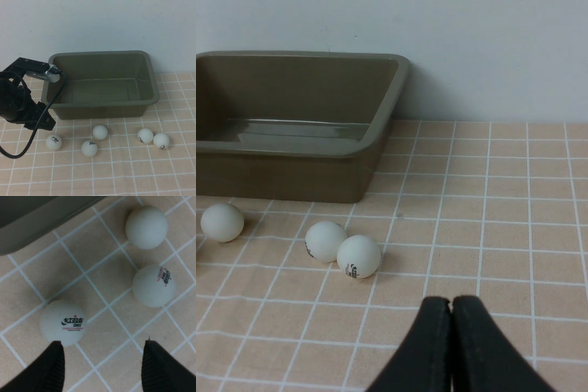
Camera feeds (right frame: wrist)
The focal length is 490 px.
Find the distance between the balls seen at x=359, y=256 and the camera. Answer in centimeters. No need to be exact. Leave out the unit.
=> 44
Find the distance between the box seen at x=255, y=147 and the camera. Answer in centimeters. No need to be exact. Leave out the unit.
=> 49
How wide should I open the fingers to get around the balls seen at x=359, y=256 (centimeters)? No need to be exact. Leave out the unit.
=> 4
